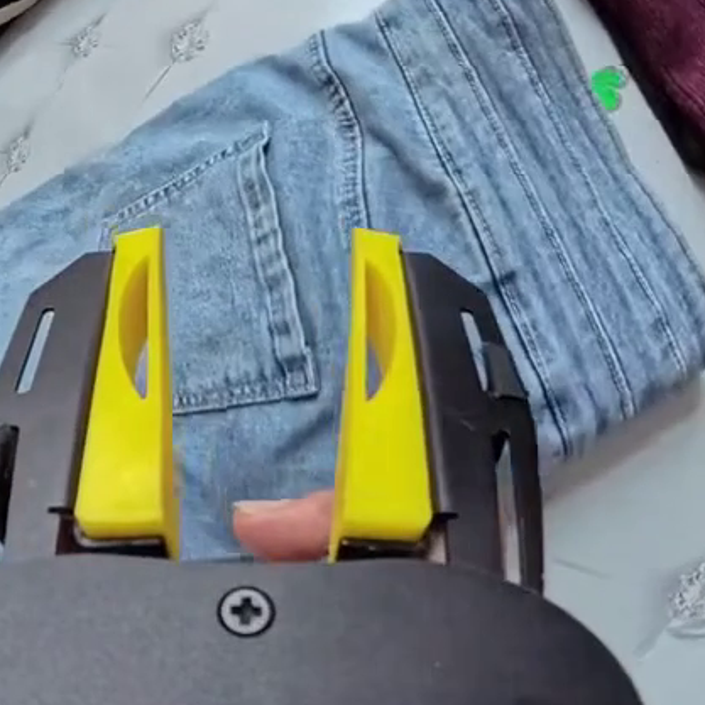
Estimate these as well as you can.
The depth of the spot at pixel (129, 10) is 366 mm.
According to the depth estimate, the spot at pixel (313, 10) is 316 mm from the camera.
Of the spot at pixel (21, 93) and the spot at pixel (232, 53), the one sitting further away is the spot at pixel (21, 93).
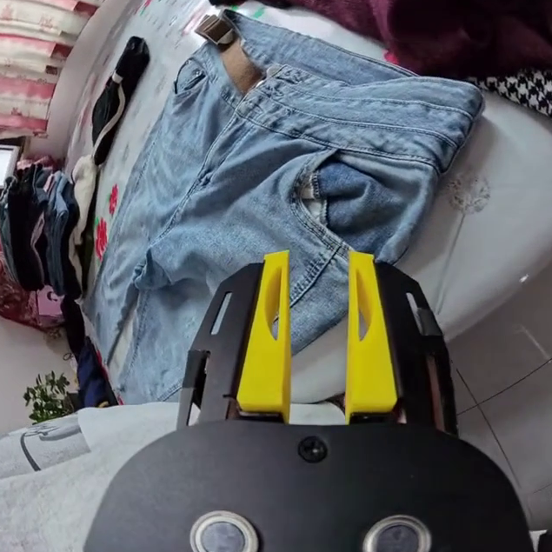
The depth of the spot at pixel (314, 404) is 307 mm.
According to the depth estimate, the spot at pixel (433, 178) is 164 mm from the camera.
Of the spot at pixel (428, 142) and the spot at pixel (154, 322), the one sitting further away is the spot at pixel (154, 322).
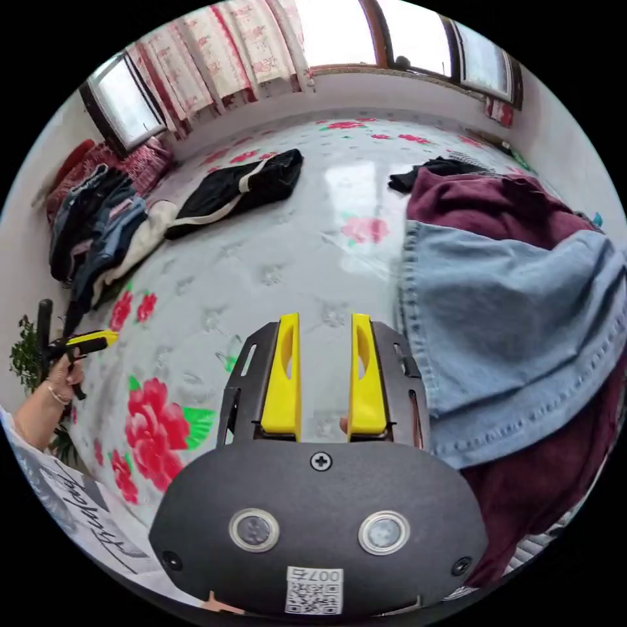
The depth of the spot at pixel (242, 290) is 343 mm.
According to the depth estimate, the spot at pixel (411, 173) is 393 mm from the camera.
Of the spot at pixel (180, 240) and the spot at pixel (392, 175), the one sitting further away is the spot at pixel (180, 240).
